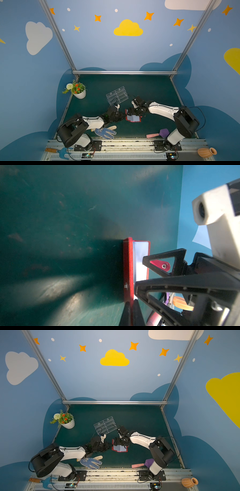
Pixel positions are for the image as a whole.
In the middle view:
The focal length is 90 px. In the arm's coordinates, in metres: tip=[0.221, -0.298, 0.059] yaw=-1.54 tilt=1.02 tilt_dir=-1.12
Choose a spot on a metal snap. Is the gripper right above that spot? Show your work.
Metal snap: at (164, 266)
Where the gripper would land: (102, 287)
Error right in the image ≈ 0.109 m
Error up in the image ≈ 0.006 m
Image right, in the arm's axes = (cos(yaw), sin(yaw)) = (cos(-1.54), sin(-1.54)) = (0.031, -1.000)
Image up, in the arm's axes = (-sin(yaw), cos(yaw)) = (1.000, 0.031)
Move = error right × image right + error up × image up = 0.109 × (0.031, -1.000) + 0.006 × (1.000, 0.031) = (0.009, -0.109) m
New position = tip + move = (0.221, -0.298) + (0.009, -0.109) = (0.230, -0.407) m
Length of the move = √(0.009² + (-0.109)²) = 0.109 m
Lined up (within 0.02 m)? 0.109 ≥ 0.02, so no
